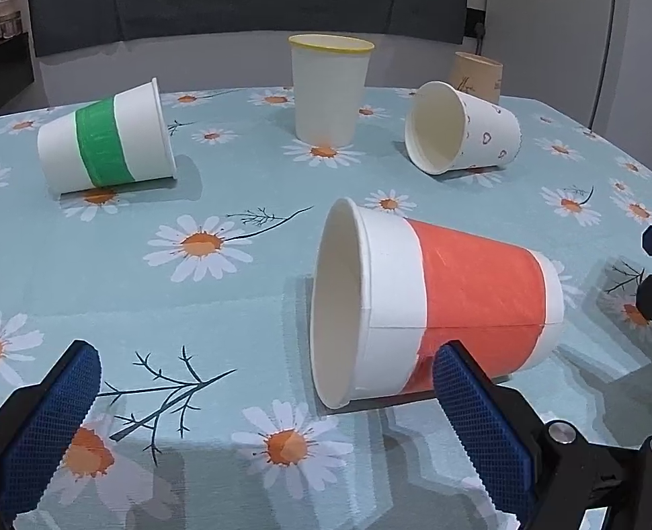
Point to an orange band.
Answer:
(440,309)

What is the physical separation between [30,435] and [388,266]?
10.4cm

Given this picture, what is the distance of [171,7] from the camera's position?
30.18 inches

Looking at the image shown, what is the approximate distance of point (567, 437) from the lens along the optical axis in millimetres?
71

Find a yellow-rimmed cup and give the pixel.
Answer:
[329,90]

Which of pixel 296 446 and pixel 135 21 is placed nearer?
pixel 296 446

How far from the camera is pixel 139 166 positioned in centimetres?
24.3

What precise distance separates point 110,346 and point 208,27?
0.903 metres

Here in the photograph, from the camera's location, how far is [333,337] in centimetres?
16.1

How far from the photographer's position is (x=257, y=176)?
11.59 inches

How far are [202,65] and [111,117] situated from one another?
77.5 centimetres

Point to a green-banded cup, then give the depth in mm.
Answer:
[107, 147], 227 mm

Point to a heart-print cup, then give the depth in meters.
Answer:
(460,134), 0.287 meters

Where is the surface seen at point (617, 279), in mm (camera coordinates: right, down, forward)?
(206, 15, 238)

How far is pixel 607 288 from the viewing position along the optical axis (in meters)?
0.230

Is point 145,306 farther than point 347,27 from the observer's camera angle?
No

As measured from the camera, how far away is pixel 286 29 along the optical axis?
87.9cm

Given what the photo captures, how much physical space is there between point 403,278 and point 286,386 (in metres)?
0.070

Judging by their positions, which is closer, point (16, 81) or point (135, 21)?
point (16, 81)

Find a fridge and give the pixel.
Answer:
(595,13)

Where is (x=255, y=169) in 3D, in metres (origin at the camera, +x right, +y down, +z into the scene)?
(-0.052, -0.071, 0.301)

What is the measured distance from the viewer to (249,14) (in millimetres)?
831
